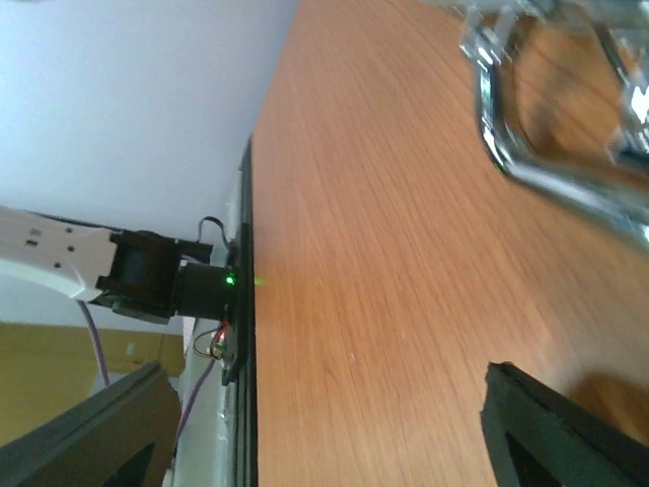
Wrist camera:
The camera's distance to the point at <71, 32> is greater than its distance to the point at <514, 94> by 41.9cm.
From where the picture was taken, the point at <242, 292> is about 43.5cm away.
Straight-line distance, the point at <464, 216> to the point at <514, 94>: 4.2cm.
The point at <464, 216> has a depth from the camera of 13.5cm.
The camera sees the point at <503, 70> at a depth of 10.4cm.
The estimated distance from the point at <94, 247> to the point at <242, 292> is 15.1cm.
